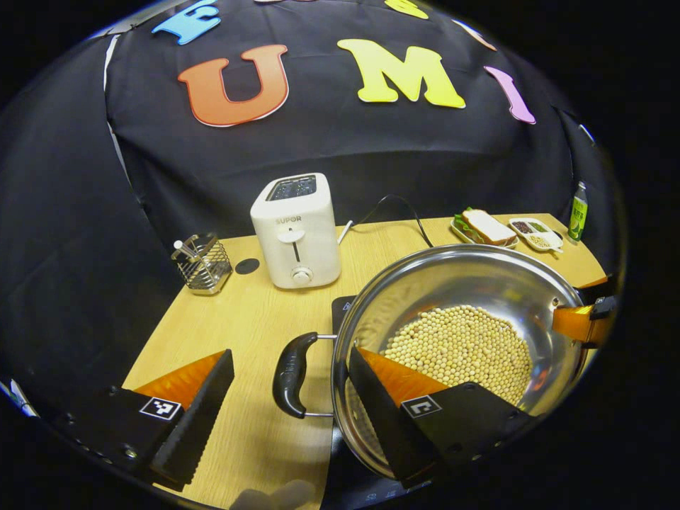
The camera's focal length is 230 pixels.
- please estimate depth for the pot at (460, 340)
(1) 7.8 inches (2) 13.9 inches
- (1) 7.8 inches
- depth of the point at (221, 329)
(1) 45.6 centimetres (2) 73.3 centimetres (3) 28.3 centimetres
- (3) 28.3 centimetres
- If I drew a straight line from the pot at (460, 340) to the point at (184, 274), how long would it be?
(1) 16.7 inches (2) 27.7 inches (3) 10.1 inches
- (1) 16.7 inches
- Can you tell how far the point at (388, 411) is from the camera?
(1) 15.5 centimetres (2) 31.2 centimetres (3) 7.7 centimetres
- (3) 7.7 centimetres
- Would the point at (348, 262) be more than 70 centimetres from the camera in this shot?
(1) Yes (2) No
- (2) No
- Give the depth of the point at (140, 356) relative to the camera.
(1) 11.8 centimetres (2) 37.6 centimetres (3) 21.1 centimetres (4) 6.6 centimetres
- (3) 21.1 centimetres
